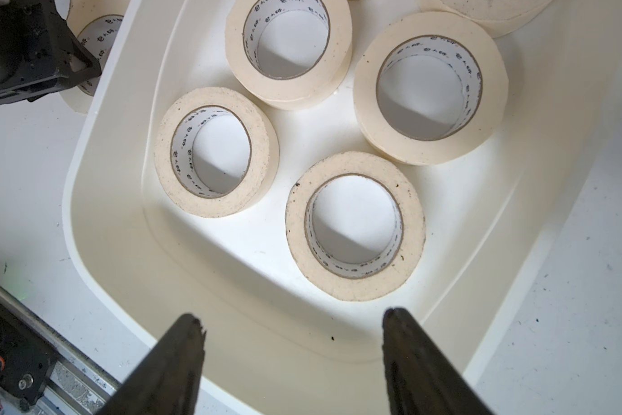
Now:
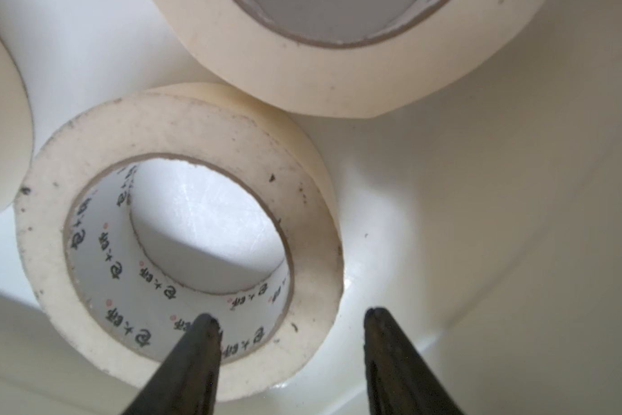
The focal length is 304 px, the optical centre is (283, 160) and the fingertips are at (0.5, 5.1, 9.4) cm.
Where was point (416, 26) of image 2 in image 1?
[451, 136]
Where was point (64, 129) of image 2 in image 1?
[319, 161]
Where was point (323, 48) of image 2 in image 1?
[419, 140]
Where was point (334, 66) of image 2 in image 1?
[422, 146]
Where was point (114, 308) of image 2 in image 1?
[314, 247]
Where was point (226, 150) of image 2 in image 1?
[380, 173]
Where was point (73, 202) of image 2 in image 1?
[314, 191]
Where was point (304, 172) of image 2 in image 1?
[410, 185]
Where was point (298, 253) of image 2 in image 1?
[406, 219]
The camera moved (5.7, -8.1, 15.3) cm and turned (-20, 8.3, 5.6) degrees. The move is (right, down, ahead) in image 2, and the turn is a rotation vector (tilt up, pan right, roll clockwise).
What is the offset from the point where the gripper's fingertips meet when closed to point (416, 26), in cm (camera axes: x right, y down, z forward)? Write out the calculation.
Match in image 1: (451, 136)
Lens distortion: small, but non-square pixels can throw off triangulation
Depth ≈ 8.1 cm
Right of the camera ≈ 3.5 cm
Down from the camera ≈ -3.3 cm
From the fingertips = (right, down, depth) - fingertips = (3.5, -3.3, 8.1) - (0.5, 5.1, 9.4) = (3.0, -8.4, -1.3) cm
Between the fingers? no
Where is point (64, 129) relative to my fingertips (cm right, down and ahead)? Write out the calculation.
Match in image 1: (319, 161)
Lens distortion: small
Without the rotation = (319, 161) rotated by (20, -8.3, -5.6) degrees = (270, 49)
Parallax in x = 270 - 64 = 206 px
Pixels from centre = 270 - 283 = -13 px
Depth = (focal length · move right - pixels from centre · move ahead) / parallax = (304 · 5.7 - (-13) · 15.3) / 206 = (1732.8 - (-198.9)) / 206 = 1931.7 / 206 = 9.4 cm
Right of the camera = (x - centre x) · depth / focal length = (64 - 283) · 9.4 / 304 = -6.8 cm
Down from the camera = (y - centre y) · depth / focal length = (129 - 160) · 9.4 / 304 = -1.0 cm
From the fingertips = (right, down, depth) - fingertips = (-6.8, -1.0, 9.4) - (0.5, 5.1, 9.4) = (-7.3, -6.1, 0.0) cm
Between the fingers? no
